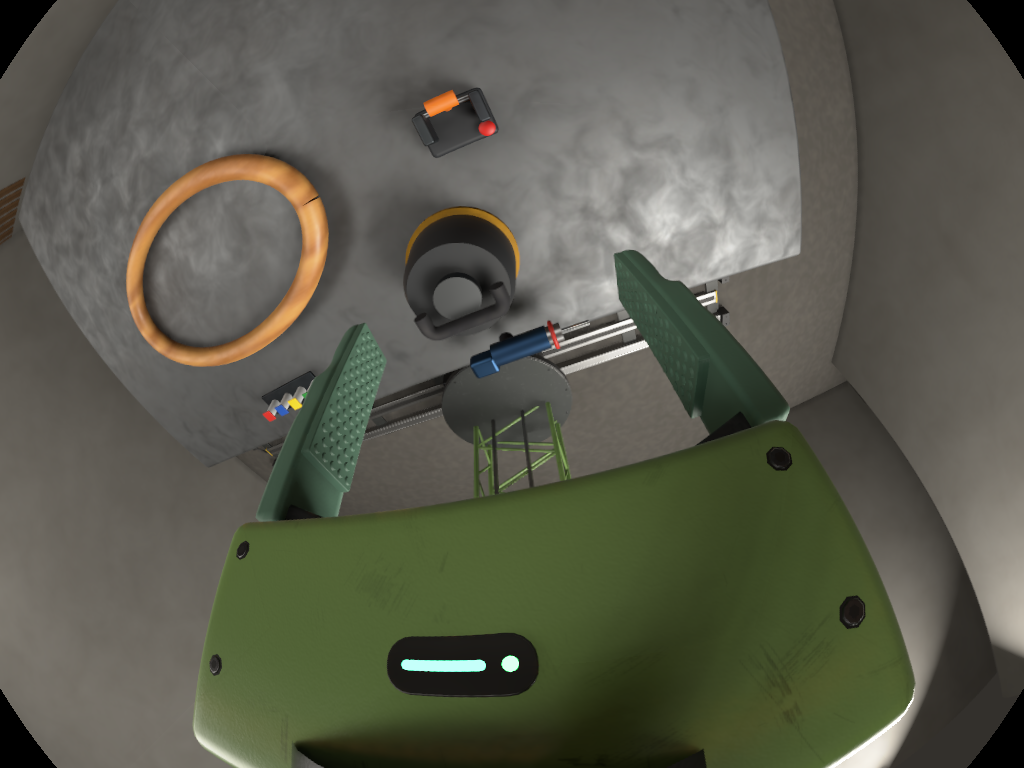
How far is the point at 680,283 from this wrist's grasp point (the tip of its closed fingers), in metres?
0.07

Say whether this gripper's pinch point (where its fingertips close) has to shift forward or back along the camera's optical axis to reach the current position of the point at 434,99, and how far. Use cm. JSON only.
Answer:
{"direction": "forward", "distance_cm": 9.7}

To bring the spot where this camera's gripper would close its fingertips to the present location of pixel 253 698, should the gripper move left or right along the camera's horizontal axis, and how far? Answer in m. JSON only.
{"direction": "left", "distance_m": 0.031}

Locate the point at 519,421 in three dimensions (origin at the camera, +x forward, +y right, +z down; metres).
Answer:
(1.386, 0.029, 0.145)

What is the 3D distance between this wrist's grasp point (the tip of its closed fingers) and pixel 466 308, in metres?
0.25

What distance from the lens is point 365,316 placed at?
1.640ft

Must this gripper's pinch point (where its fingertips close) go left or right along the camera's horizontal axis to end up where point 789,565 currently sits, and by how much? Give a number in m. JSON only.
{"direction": "right", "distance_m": 0.042}

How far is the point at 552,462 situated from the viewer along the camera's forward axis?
6.605 ft

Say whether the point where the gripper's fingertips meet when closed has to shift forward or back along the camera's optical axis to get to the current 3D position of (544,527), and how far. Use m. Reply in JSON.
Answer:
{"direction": "back", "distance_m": 0.098}

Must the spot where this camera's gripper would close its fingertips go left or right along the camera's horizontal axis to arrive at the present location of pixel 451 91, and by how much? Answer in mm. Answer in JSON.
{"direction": "left", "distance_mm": 44}

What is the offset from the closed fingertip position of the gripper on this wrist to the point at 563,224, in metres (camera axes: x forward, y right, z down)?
(0.291, 0.076, -0.177)

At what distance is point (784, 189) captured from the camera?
385 millimetres

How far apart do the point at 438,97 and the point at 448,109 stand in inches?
1.55

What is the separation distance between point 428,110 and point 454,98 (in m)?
0.03

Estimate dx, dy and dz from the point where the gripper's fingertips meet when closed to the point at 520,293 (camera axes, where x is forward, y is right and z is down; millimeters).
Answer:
(355, 21, -98)

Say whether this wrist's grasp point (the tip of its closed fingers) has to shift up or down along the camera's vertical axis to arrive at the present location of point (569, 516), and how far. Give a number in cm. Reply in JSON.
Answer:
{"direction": "down", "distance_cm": 4.8}

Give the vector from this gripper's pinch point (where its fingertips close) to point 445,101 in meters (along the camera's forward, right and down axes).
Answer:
(0.098, -0.049, -0.214)

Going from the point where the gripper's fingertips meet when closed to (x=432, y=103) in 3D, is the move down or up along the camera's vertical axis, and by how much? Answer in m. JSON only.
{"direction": "up", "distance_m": 0.213}

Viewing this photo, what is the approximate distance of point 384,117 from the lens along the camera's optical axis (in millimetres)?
322
